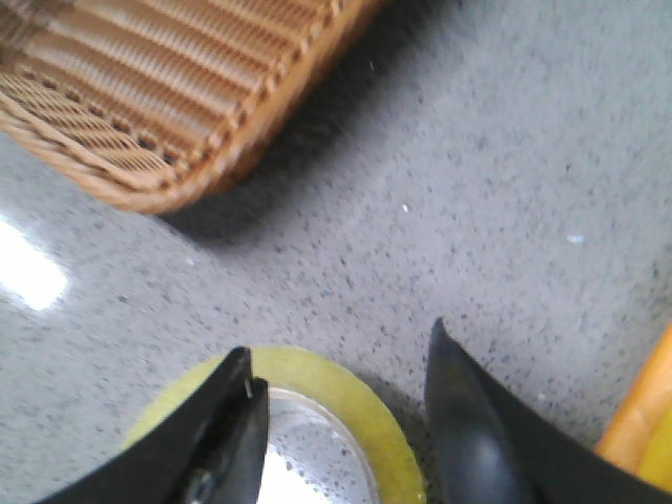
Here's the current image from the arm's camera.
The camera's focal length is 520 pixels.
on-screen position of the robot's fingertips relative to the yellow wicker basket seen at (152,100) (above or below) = below
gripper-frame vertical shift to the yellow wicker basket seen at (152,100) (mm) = up 42
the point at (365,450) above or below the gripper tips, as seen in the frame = below
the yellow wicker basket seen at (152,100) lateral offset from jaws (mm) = left 106
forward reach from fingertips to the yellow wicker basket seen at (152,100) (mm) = 204
